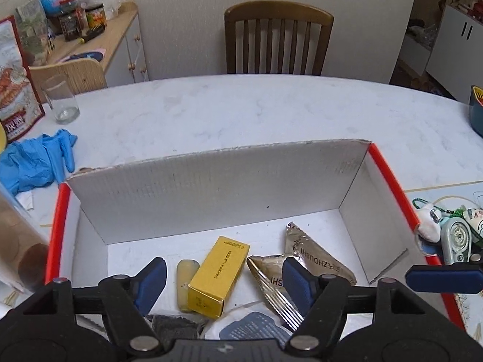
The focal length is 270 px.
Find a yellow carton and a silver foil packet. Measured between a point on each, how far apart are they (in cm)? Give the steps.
Yellow carton: pixel (210, 286), depth: about 21.1 cm
Silver foil packet: pixel (318, 261), depth: about 23.0 cm
Offset in the image plane: about 9.6 cm
Depth offset = 23.0 - 21.1 = 1.9 cm
Distance = sqrt(offset in the image plane^2 + depth offset^2) = sqrt(9.6^2 + 1.9^2) = 9.8 cm
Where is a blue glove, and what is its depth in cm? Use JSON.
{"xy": [30, 164], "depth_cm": 31.8}
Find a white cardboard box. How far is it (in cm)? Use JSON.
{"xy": [119, 216], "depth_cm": 24.9}
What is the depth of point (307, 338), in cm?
6.1
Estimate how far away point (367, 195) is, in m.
0.24
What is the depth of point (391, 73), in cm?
118.9
